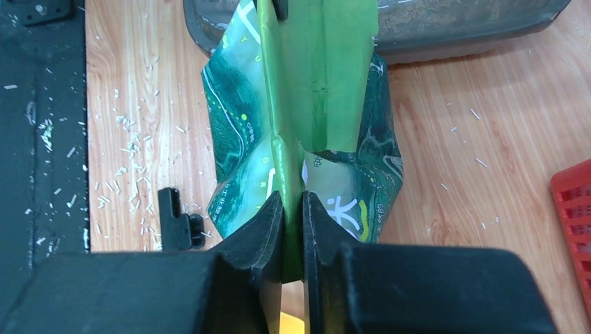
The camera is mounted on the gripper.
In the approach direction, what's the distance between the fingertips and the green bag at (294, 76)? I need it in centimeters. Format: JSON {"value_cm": 6.1}
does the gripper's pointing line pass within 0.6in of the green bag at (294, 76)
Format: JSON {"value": false}
